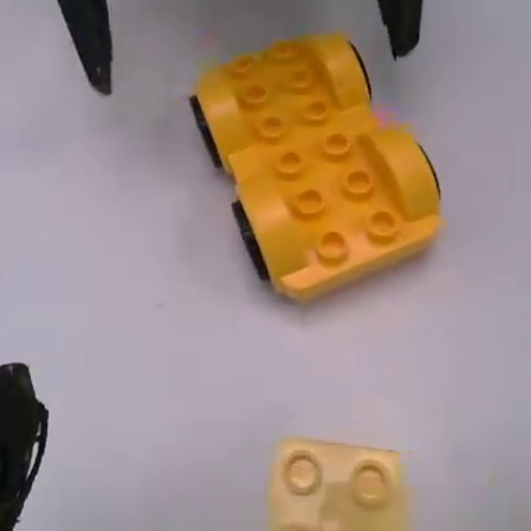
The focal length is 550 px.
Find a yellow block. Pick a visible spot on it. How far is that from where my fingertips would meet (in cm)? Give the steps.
Where the fingertips would meet: at (299, 398), depth ≈ 9.5 cm
Yellow block: at (327, 485), depth ≈ 12.9 cm
Ahead = object depth − fingertip depth = 12.9 − 9.5 = 3.4 cm
Right of the fingertips ≈ 0.7 cm
Down from the fingertips ≈ 3.3 cm
Straight-line distance = √(ahead² + right² + down²) = √(3.4² + 0.7² + 3.3²) = 4.8 cm
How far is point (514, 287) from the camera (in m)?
0.170
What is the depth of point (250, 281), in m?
0.178
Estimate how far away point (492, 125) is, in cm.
20.2
